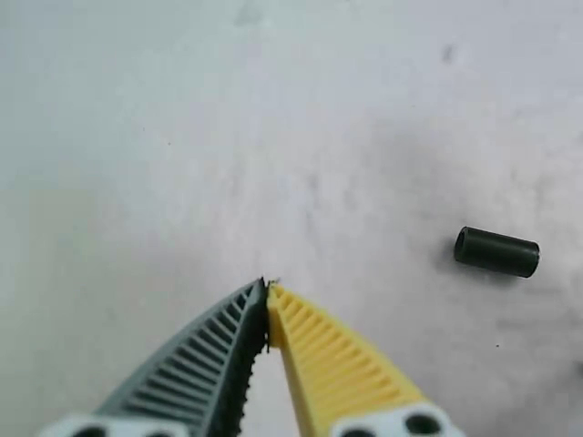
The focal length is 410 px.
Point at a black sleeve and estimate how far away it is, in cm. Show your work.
Position in the image: (496, 251)
Edge pixels: (492, 270), (501, 235)
Apparent size = sqrt((501 - 492)**2 + (270 - 235)**2) = 36 px
True size ~ 1.9 cm
Depth = focal length * true size / apparent size = 410 * 1.9 / 36 = 21.6 cm
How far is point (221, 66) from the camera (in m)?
0.300
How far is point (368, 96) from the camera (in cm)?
27.7
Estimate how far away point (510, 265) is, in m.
0.205
